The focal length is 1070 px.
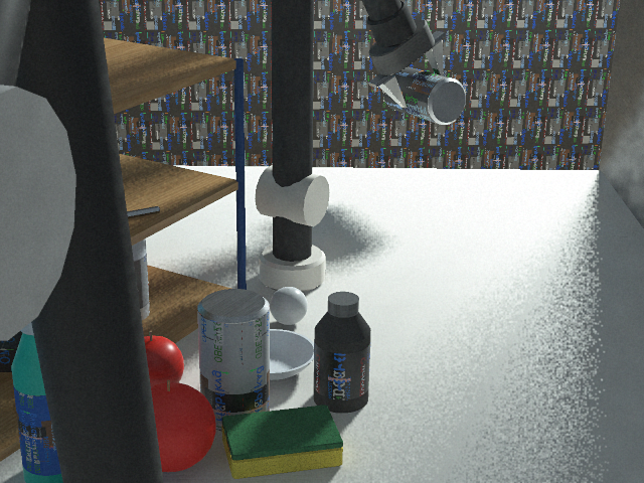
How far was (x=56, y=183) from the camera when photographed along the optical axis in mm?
346

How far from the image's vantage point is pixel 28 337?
2.883 ft

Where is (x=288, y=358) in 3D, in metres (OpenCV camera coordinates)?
(-0.035, 0.123, 1.130)

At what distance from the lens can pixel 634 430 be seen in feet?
3.357

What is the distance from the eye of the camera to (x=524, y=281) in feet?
4.344

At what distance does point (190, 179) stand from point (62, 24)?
0.729m

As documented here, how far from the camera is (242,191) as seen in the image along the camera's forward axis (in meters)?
1.210

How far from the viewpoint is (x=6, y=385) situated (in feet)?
3.481

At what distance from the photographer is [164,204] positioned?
1138 mm

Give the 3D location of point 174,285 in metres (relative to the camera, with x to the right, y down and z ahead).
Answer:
(-0.175, 0.052, 1.277)

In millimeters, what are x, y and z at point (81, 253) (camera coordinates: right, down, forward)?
(-121, 6, 540)

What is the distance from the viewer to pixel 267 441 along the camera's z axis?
950mm

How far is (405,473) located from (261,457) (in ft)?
0.423

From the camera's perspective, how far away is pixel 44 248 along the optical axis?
345 millimetres

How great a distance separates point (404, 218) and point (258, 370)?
1.858 feet

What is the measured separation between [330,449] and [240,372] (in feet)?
0.352

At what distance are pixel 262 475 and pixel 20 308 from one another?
63.8 cm
